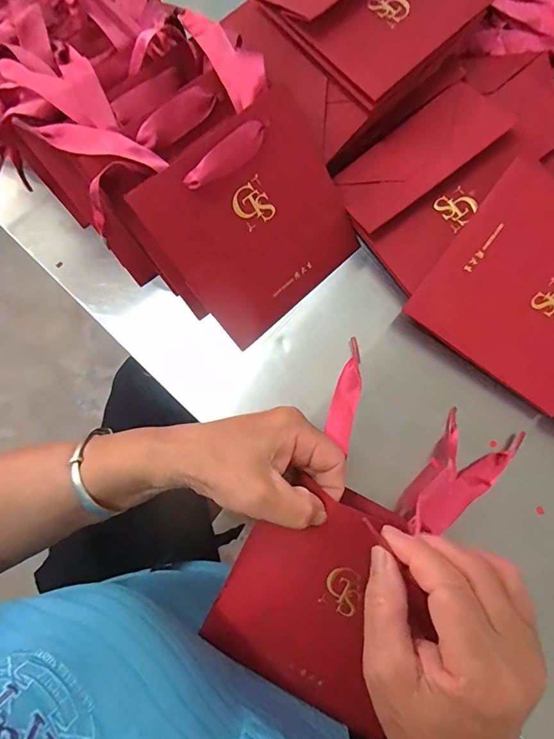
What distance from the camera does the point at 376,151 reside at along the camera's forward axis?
1.137ft

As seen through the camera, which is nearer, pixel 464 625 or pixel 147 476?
pixel 464 625

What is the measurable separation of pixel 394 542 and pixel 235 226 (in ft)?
0.753

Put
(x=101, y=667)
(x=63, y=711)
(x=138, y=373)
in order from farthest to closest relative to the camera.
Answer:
1. (x=138, y=373)
2. (x=101, y=667)
3. (x=63, y=711)

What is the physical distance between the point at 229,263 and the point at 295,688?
11.69 inches

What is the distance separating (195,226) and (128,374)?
13.32 inches

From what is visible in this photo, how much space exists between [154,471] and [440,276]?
251 mm

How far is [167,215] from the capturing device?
275mm

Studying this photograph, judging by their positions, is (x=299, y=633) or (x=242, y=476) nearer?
(x=242, y=476)

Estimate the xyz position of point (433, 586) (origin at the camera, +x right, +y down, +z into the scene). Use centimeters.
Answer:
(7.5, 10.4, 19.7)

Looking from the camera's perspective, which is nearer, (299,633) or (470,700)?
(470,700)

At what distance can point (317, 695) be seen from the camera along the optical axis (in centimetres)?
27.3

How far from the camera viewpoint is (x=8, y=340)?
1.279 m

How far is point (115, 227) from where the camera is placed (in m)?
0.297

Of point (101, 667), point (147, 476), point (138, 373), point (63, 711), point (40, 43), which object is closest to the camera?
point (63, 711)

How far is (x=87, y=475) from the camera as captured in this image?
25.6 centimetres

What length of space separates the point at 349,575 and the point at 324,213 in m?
0.263

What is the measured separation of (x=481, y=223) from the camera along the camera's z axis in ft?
1.026

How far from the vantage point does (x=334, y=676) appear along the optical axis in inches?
10.68

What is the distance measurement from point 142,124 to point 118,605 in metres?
0.294

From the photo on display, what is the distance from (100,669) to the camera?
0.624ft

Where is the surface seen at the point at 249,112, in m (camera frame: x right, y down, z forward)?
(-0.018, -0.169, 0.269)

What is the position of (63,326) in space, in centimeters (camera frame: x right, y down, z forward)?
(-66.0, -13.4, 126.7)
